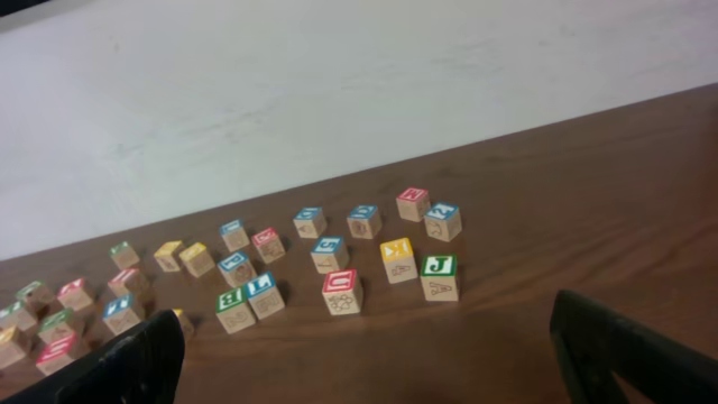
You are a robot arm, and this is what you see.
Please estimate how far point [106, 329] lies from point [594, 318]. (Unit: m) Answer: 0.512
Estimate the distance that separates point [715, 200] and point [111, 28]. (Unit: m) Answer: 0.771
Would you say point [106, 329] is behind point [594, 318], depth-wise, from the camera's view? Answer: yes
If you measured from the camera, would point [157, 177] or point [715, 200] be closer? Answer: point [715, 200]
